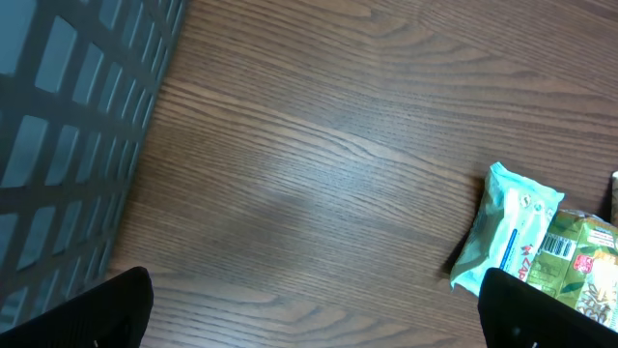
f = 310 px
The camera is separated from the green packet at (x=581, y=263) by 28.8 cm.
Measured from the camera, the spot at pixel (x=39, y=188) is 12.4 cm away.
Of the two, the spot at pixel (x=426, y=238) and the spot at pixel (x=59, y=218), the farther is the spot at pixel (x=426, y=238).
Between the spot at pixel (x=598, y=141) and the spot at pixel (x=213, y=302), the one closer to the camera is the spot at pixel (x=213, y=302).
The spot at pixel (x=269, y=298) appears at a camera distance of 28.8 cm.
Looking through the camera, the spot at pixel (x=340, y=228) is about 29.6 cm away.
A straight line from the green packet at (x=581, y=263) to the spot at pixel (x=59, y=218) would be 40.2 cm long.
